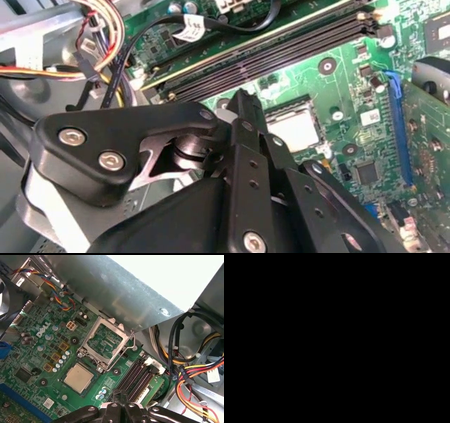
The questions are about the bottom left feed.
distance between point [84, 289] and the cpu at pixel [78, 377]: 5 inches
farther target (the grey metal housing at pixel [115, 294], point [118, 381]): point [118, 381]
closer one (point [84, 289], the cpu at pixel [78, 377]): point [84, 289]
